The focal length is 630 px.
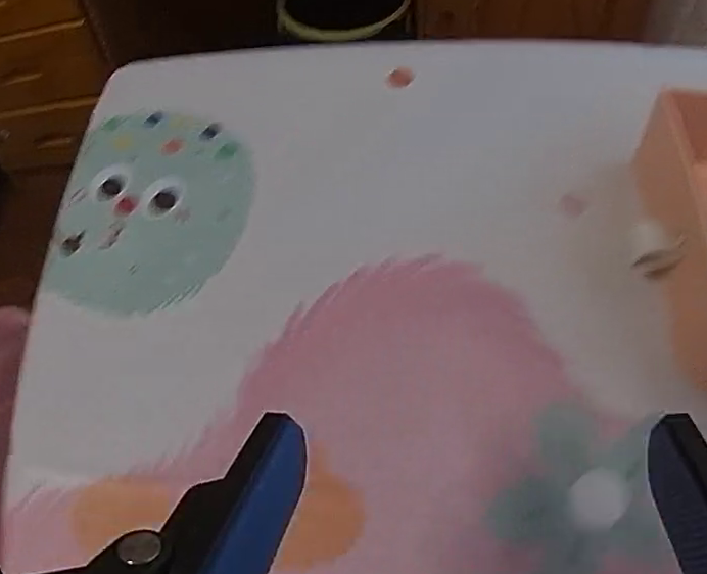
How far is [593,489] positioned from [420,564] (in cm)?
6.8

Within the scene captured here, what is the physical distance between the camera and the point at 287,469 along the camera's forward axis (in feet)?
0.355

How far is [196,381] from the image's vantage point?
0.245 metres

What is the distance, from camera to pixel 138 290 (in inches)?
10.57

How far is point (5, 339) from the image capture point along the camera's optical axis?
488 mm

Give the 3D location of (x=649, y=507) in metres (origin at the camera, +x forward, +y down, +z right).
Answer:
(0.201, 0.083, 0.104)

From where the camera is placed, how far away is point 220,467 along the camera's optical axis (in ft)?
0.745

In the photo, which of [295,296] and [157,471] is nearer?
[157,471]

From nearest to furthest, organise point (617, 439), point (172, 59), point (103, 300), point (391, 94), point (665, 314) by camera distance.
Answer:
point (617, 439) → point (665, 314) → point (103, 300) → point (391, 94) → point (172, 59)

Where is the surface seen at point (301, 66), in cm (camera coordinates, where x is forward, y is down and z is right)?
(32.8, -11.9, -3.1)

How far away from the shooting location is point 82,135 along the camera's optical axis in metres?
1.037

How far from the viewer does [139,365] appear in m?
0.251

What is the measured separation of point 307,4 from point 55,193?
23.71 inches

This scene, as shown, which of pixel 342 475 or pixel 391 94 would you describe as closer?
pixel 342 475

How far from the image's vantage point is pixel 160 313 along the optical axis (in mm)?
262

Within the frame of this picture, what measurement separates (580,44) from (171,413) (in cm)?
28.8

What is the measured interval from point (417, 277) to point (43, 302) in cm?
17.4
